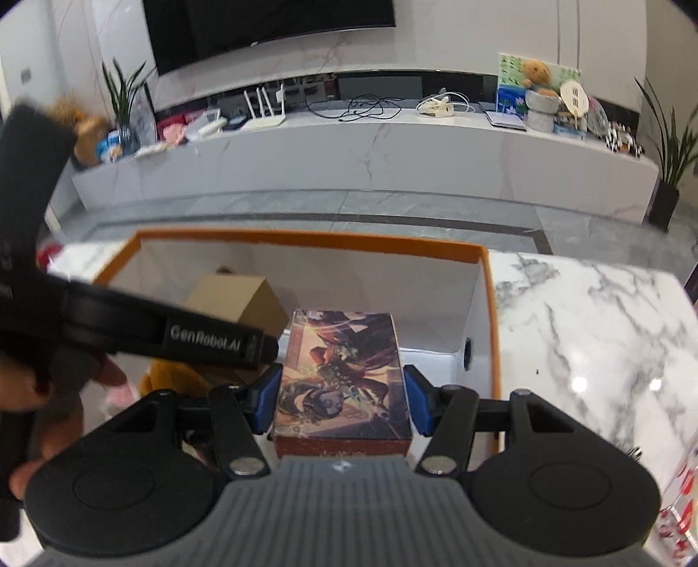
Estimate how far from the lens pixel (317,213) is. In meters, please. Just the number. 1.26
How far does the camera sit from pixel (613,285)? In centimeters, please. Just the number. 30
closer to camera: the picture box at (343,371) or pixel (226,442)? pixel (226,442)
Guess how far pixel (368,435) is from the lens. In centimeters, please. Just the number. 11
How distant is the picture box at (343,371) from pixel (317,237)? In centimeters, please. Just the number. 11
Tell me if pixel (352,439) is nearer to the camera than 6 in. yes
